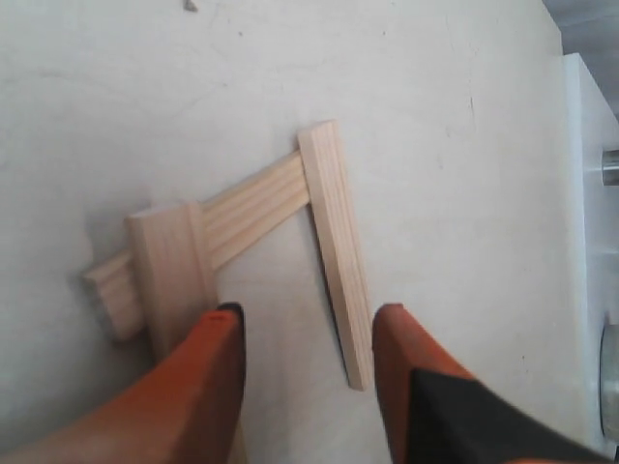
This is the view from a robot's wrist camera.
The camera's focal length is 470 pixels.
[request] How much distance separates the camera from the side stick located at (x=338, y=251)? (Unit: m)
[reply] Roughly 0.187 m.
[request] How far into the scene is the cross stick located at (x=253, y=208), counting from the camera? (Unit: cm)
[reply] Roughly 15.7 cm.
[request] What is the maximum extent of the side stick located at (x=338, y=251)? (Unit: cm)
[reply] Roughly 10.8 cm.
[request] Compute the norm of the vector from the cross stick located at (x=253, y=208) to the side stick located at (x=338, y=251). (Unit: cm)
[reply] Roughly 4.6 cm.
